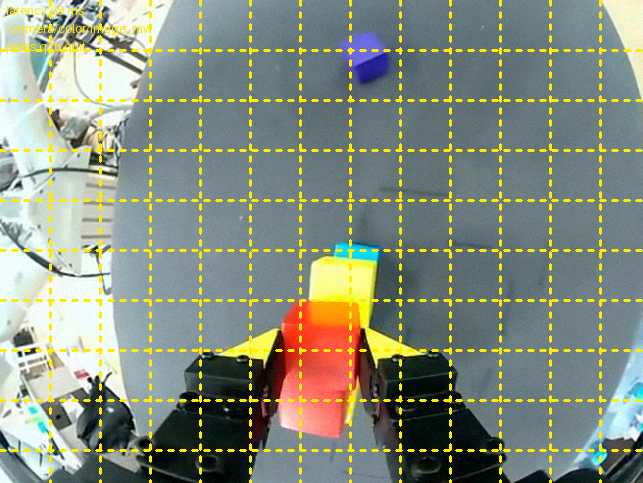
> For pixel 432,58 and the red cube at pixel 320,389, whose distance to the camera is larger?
pixel 432,58
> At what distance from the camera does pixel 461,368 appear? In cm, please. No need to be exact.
20
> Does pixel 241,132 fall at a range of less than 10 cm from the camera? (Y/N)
N
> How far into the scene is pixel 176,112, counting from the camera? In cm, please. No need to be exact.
26
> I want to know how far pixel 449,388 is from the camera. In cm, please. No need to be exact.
6
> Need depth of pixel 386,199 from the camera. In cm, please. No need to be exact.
21
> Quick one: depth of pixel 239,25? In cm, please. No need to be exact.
24
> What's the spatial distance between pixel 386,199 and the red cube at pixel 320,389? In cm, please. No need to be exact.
15
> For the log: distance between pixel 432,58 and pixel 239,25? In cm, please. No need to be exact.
22
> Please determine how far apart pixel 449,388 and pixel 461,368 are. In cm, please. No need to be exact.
17
